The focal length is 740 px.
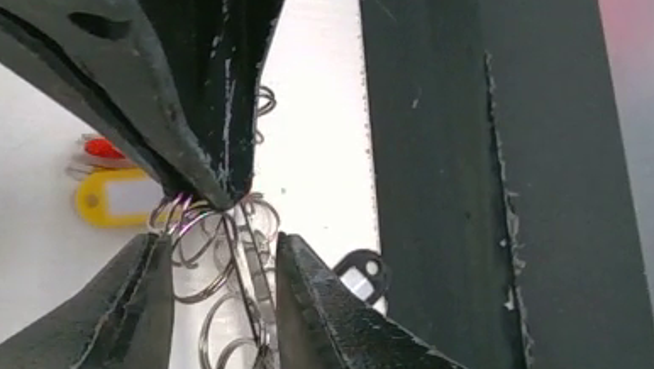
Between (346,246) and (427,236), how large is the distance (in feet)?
0.127

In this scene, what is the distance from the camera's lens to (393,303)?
317mm

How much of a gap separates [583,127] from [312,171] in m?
0.140

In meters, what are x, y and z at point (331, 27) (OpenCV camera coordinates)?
(0.001, -0.072, 0.340)

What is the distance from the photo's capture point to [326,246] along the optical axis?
0.312m

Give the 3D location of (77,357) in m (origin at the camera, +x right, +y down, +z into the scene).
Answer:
(-0.029, 0.020, 0.082)

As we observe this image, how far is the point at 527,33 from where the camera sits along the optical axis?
0.374 metres

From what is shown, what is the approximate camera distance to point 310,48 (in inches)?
13.14

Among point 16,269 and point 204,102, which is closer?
point 204,102

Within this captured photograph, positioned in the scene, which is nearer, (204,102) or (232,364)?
(204,102)

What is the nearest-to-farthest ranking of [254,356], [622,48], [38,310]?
1. [38,310]
2. [254,356]
3. [622,48]

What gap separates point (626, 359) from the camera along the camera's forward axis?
34.4 centimetres

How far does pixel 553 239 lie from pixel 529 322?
0.041 metres

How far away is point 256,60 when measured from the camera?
0.153 meters

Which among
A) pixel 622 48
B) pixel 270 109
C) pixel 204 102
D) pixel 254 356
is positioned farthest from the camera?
pixel 622 48

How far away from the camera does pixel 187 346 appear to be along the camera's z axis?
283mm

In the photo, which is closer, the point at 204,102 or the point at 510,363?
the point at 204,102

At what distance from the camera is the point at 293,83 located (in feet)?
1.071

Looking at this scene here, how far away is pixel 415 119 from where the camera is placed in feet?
1.124

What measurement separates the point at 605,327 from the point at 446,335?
0.076 m

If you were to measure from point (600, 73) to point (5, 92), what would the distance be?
28.2 cm

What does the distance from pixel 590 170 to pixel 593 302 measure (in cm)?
6.2

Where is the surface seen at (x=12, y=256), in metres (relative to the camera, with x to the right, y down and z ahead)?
(-0.121, 0.028, 0.270)
